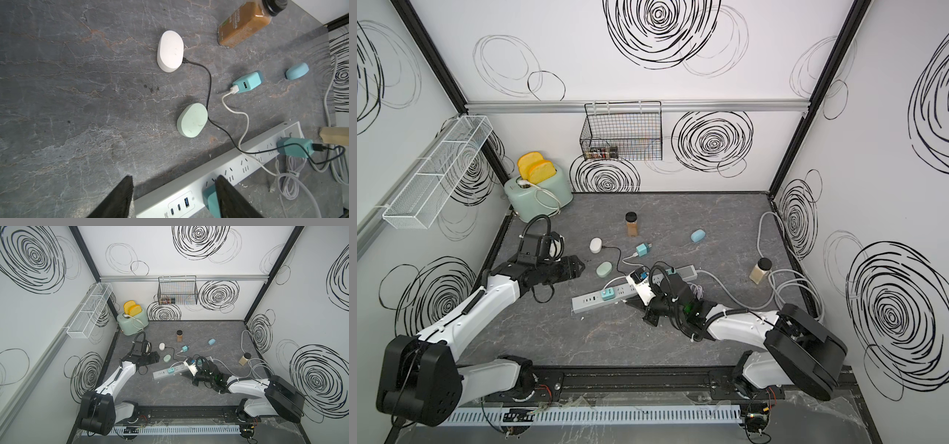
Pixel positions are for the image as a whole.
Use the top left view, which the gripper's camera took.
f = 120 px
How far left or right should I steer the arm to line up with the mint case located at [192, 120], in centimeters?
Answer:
right: 3.2 centimeters
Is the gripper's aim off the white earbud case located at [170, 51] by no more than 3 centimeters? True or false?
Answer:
false
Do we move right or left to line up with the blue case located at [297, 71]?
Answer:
right
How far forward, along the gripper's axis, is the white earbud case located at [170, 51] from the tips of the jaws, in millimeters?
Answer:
approximately 147 millimeters
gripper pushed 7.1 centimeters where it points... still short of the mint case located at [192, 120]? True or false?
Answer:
true
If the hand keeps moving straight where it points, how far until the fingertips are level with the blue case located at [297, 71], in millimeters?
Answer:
approximately 285 millimeters
